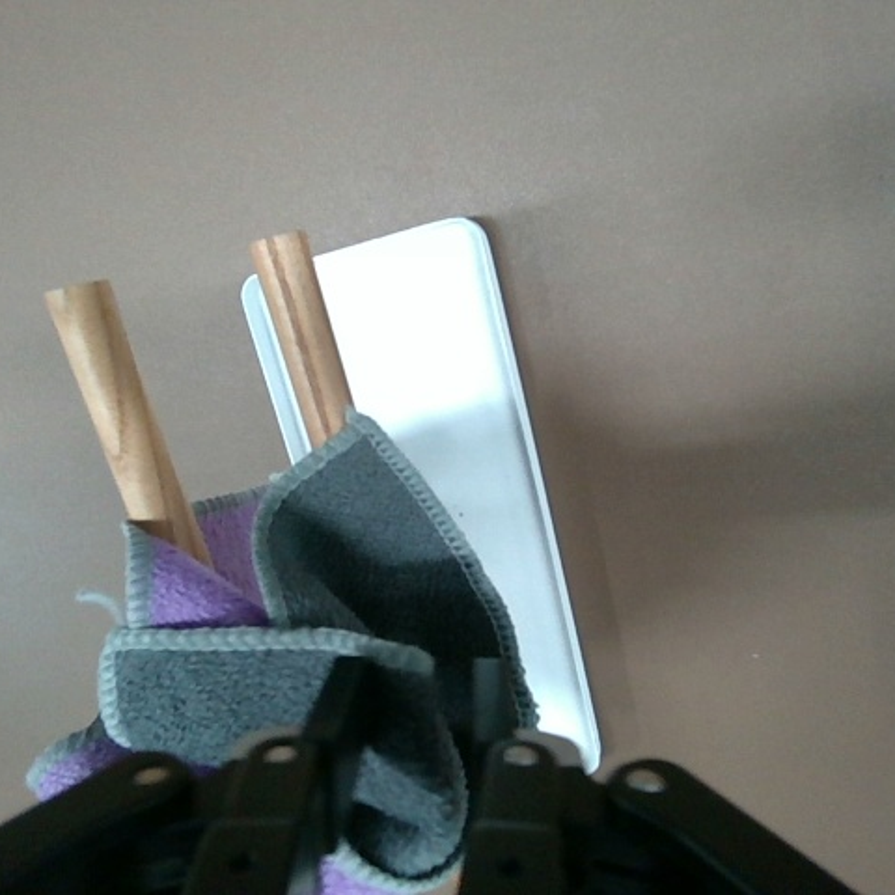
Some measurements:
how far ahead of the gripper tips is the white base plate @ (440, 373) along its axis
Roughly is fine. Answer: 13 centimetres
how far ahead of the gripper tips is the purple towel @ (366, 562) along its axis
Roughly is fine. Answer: 2 centimetres
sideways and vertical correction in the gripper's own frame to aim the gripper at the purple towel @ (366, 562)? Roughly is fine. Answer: left by 1 centimetre / up by 3 centimetres
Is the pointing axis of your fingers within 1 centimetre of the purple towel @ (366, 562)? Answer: no
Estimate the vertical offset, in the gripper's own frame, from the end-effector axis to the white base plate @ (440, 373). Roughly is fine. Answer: up by 8 centimetres
